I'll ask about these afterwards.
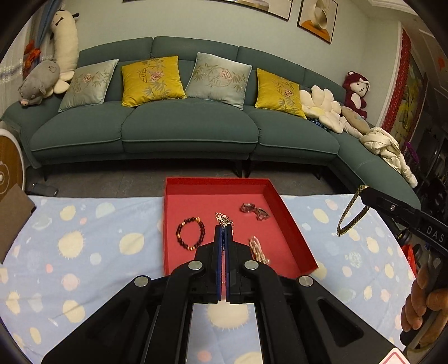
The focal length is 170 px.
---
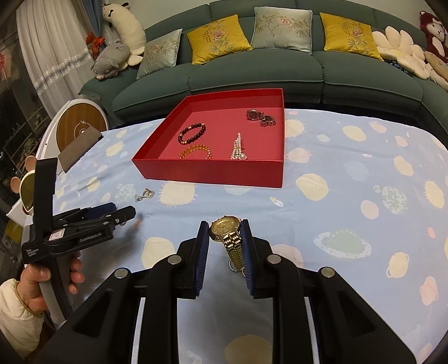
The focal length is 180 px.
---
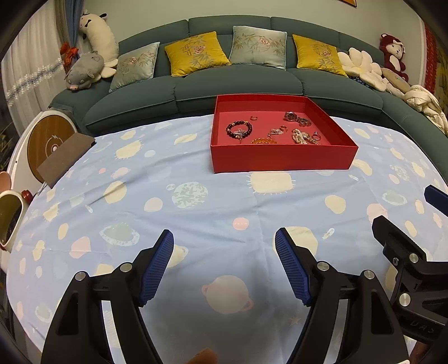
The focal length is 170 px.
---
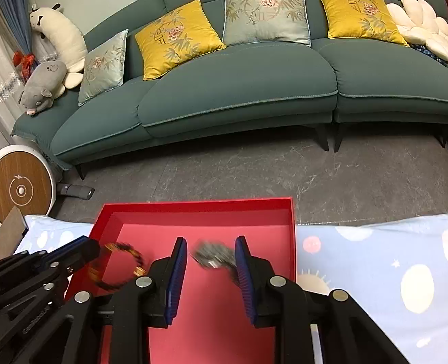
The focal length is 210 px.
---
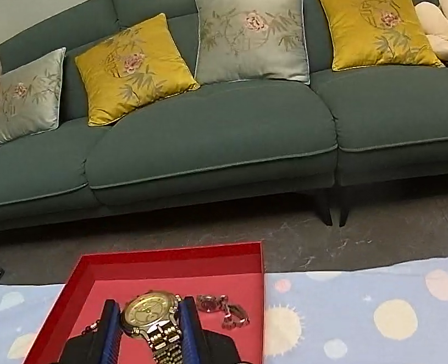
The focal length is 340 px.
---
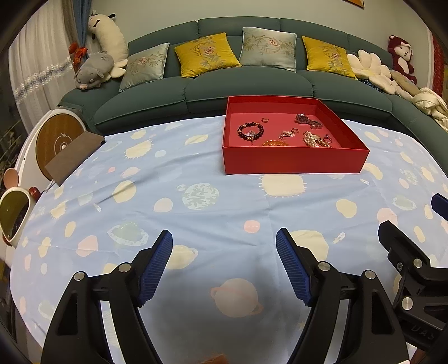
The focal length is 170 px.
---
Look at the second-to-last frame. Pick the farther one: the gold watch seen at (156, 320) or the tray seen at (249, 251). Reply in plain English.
Between the gold watch seen at (156, 320) and the tray seen at (249, 251), the object deeper in the scene is the tray.

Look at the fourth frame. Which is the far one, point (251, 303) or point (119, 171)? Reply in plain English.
As for point (251, 303) and point (119, 171), the farther away is point (119, 171).

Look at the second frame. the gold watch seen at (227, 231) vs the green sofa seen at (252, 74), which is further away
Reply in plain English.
Of the gold watch seen at (227, 231) and the green sofa seen at (252, 74), the one with the larger depth is the green sofa.

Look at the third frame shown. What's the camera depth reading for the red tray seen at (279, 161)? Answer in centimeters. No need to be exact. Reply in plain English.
Judging by eye, the red tray seen at (279, 161) is 24cm from the camera.

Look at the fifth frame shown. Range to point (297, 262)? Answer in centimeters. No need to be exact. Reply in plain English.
Judging by eye, point (297, 262) is 94cm from the camera.

